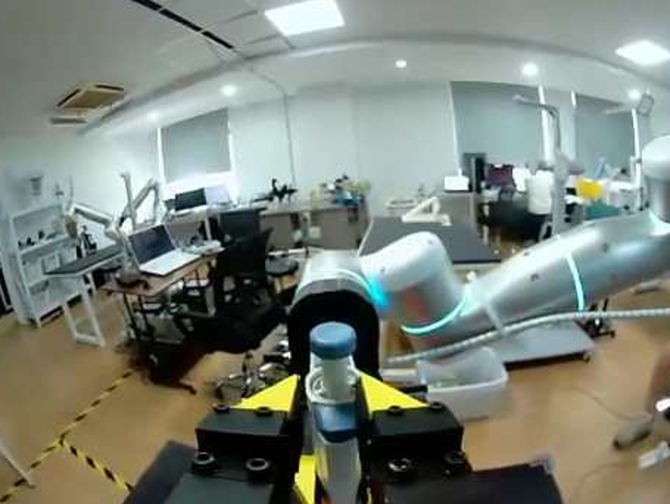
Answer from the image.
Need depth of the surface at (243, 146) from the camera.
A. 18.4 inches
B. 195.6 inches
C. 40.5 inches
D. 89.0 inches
B

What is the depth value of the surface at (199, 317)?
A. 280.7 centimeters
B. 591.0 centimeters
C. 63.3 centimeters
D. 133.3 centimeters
D

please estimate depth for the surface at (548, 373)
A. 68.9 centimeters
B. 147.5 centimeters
B

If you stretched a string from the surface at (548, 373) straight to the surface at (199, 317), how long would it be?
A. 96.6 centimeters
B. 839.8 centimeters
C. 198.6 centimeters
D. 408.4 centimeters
C

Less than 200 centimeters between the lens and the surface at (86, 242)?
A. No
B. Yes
A

